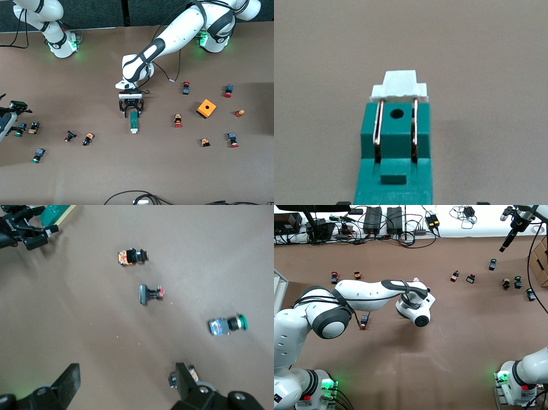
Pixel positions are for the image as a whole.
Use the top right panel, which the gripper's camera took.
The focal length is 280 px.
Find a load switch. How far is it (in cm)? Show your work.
Pixel: (396, 182)
Endpoints: (358, 180), (431, 180)
Span in the image = 431 - 358 = 73 px
Physical span ≈ 4.2 cm
Depth = focal length · physical span / span in the image = 280 · 4.2 / 73 = 16.1 cm
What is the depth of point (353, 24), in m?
0.341
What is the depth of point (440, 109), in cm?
24.5
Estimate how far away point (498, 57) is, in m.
0.301
